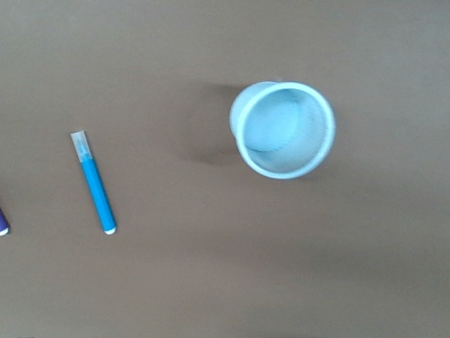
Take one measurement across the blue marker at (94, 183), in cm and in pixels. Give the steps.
Actual size ≈ 13.2 cm
Edge pixels: (77, 132), (112, 234)
Size in pixels = √((112 - 77)² + (234 - 132)²) = 108 px
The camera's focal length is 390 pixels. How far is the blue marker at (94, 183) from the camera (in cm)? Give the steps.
Depth = focal length × actual size / size in pixels = 390 × 13.2 / 108 = 47.7 cm
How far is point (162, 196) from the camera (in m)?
0.492
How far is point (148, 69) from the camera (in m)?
0.439
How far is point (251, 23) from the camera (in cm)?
42.2
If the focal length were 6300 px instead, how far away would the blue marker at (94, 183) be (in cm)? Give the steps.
Depth = focal length × actual size / size in pixels = 6300 × 13.2 / 108 = 770.0 cm
